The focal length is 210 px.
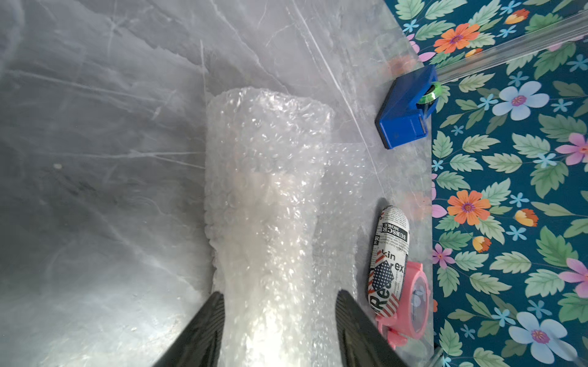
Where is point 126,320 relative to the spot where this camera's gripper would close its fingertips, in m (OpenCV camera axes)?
(-0.100, 0.030, 0.035)

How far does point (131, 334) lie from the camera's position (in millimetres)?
131

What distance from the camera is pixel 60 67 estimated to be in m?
0.12

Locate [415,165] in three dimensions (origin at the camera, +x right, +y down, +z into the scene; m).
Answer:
(0.309, -0.043, 0.484)

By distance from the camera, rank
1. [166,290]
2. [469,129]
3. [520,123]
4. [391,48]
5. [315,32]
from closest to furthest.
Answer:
[166,290] < [315,32] < [391,48] < [520,123] < [469,129]

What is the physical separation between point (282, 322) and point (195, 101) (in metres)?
0.17

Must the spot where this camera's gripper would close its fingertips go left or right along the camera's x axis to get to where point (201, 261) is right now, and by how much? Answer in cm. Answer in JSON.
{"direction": "left", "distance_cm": 6.5}

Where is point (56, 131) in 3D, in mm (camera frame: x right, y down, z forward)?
(-128, -28, 115)

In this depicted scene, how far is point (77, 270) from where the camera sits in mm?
117

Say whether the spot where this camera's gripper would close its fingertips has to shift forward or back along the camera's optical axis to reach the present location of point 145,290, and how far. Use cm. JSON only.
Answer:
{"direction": "forward", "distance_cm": 4.2}

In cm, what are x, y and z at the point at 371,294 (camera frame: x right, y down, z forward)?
(12.7, 15.0, 29.9)

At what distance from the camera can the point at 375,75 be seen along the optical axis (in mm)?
375

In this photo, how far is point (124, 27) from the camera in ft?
0.45

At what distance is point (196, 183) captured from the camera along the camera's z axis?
162 millimetres

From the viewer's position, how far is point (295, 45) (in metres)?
0.24

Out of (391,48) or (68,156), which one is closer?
(68,156)

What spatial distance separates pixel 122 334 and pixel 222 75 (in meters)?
0.19

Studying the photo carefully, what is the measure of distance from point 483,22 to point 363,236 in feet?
1.78

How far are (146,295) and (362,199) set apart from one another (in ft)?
0.94

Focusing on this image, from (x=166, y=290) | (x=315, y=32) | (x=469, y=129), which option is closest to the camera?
(x=166, y=290)

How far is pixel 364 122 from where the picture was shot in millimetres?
341

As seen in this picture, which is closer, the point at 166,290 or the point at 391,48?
the point at 166,290

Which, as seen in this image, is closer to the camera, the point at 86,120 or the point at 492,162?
the point at 86,120

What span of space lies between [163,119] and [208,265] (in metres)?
0.11

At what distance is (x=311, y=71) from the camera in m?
0.26

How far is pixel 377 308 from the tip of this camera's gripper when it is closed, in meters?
0.27

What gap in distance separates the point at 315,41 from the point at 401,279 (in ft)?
1.12
